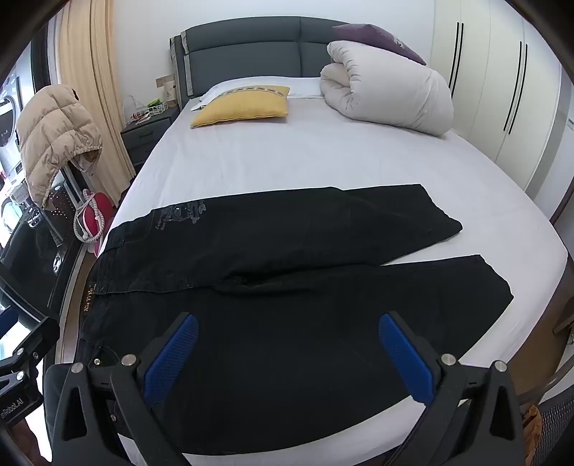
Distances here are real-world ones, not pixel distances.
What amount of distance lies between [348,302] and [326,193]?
0.251 metres

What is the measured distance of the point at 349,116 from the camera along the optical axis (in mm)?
940

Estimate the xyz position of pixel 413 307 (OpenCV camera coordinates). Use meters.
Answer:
(0.179, 0.085, 0.279)

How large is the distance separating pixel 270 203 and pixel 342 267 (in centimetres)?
19.4

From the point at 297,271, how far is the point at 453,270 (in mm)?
281

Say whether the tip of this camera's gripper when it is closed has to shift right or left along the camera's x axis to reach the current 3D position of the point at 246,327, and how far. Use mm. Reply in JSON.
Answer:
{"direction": "left", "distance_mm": 54}

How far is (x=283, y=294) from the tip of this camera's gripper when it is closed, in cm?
16.5

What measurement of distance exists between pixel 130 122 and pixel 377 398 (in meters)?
2.469

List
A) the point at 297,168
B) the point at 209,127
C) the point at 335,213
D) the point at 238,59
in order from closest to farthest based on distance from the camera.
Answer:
the point at 335,213 < the point at 297,168 < the point at 209,127 < the point at 238,59

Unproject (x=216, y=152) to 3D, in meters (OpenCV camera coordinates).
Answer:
(-0.246, -0.323, 0.672)

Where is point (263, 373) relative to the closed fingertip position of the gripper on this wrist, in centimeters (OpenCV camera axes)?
(-3.0, 10.5, 9.4)

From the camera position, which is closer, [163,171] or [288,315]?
[288,315]

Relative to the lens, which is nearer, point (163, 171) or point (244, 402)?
point (244, 402)

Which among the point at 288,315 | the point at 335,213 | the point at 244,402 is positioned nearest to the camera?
the point at 244,402

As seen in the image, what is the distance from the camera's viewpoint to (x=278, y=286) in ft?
0.977

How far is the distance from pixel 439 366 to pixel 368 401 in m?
0.185

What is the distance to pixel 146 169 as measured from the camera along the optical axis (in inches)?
24.96

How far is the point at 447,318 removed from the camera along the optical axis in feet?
0.854

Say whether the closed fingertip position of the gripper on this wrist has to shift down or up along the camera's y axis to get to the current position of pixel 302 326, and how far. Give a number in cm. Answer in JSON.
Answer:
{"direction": "down", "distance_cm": 6.0}

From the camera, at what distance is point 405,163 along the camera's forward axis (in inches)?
25.52

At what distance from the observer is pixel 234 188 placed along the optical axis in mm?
523

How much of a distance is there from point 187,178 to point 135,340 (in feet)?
1.536

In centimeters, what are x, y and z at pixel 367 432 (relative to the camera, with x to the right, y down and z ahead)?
(8.8, 20.6, 17.4)

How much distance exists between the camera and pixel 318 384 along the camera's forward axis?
214mm

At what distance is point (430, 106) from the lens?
83.0 cm

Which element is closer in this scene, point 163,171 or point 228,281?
point 228,281

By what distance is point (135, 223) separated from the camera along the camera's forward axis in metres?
0.387
